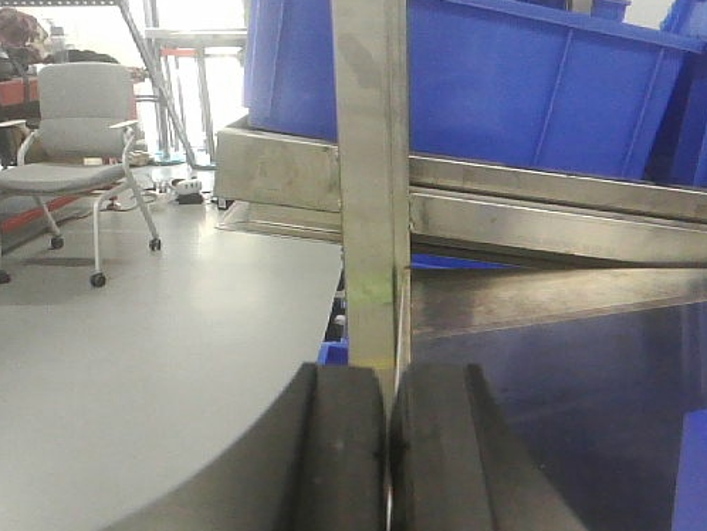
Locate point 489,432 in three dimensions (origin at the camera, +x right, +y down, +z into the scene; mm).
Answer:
(18, 22, 93)

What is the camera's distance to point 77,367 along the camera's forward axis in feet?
6.694

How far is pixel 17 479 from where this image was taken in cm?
156.3

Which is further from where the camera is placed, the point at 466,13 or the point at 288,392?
the point at 466,13

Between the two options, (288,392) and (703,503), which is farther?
(703,503)

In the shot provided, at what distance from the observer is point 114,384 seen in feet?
6.352

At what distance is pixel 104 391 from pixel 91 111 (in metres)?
1.457

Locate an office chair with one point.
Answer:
[73, 138]

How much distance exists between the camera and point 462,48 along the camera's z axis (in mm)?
694

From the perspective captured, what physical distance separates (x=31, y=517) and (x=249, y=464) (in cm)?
157.4

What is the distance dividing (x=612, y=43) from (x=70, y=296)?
2.293m

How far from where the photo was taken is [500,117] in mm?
716

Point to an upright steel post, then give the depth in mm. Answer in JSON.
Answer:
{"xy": [371, 152], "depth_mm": 613}

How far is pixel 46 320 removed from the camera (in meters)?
2.363

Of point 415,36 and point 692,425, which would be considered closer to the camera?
point 692,425

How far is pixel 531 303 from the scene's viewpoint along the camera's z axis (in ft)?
1.857

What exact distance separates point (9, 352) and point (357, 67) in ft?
6.300

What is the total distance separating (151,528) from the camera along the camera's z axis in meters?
0.070

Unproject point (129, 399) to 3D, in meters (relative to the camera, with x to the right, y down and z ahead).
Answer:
(-0.584, 0.350, 1.862)
